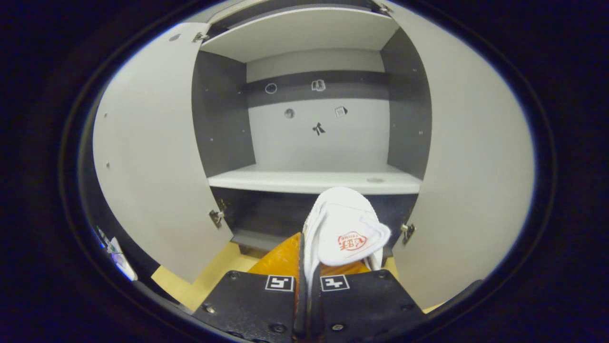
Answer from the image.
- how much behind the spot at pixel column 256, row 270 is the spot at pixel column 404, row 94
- 0.196 metres
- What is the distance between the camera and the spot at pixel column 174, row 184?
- 0.222 metres
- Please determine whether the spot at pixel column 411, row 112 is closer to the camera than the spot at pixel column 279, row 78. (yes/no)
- Yes
